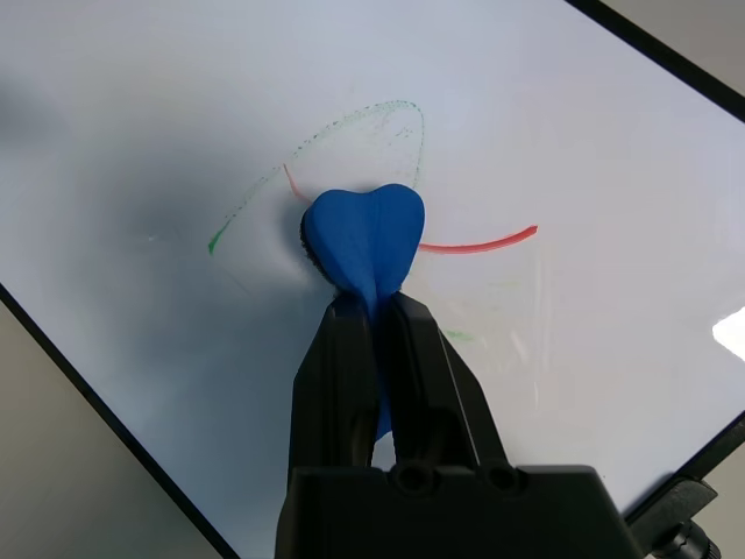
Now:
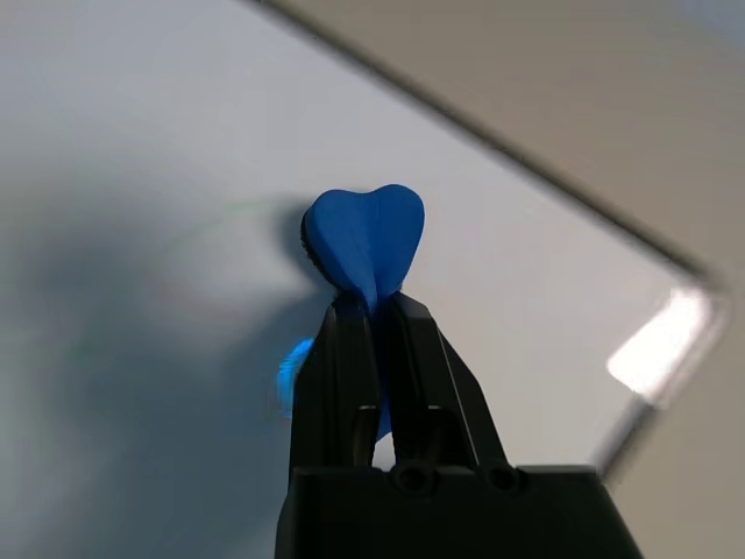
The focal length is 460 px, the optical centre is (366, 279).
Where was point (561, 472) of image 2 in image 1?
on the gripper
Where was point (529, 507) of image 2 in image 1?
on the gripper
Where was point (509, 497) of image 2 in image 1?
on the gripper
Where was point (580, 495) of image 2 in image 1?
on the gripper
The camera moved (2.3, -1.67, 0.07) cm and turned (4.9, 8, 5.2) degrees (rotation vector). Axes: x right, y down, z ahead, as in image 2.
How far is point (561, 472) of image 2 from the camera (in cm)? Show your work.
Match in image 1: it moves with the camera, so can't triangulate
Estimated depth ≈ 7.0 cm
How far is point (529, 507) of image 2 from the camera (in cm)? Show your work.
Match in image 1: it moves with the camera, so can't triangulate
Estimated depth ≈ 6.3 cm
